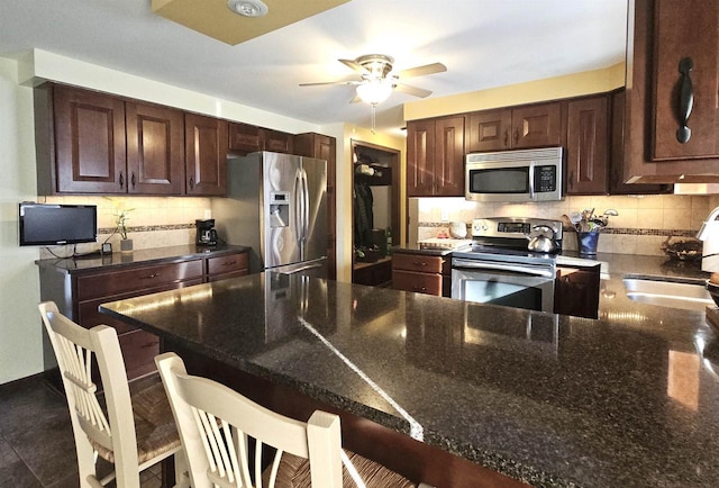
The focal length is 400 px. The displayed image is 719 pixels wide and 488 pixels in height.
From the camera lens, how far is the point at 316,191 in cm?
414

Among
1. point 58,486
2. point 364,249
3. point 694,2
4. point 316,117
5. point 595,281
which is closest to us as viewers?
point 694,2

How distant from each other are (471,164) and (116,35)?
2.72m

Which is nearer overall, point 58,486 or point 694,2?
point 694,2

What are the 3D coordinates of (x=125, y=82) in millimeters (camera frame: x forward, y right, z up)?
(2963, -1753, 1207)

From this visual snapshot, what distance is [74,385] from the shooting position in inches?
46.9

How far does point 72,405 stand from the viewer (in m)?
1.24

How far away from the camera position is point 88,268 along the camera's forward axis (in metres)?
2.55

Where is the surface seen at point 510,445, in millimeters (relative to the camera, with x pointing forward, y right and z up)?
(621, 237, -316)

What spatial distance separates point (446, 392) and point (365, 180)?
206 inches

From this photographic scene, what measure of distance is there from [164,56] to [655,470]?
10.3 ft

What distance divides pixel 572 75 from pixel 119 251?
12.6ft

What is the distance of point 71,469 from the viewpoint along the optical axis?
1.92 meters

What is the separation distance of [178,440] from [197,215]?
2.97 metres

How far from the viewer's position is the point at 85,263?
270 centimetres

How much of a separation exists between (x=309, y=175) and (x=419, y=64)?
167cm

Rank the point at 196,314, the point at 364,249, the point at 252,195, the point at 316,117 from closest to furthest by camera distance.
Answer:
the point at 196,314 → the point at 252,195 → the point at 316,117 → the point at 364,249

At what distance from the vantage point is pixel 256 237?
3576 millimetres

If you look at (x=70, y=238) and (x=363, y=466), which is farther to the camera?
(x=70, y=238)

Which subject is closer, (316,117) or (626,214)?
(626,214)

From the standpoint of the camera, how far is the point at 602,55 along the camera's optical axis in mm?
2654

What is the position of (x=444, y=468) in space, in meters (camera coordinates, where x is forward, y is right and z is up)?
(0.86, 0.19, -0.49)

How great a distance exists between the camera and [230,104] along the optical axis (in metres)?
3.72
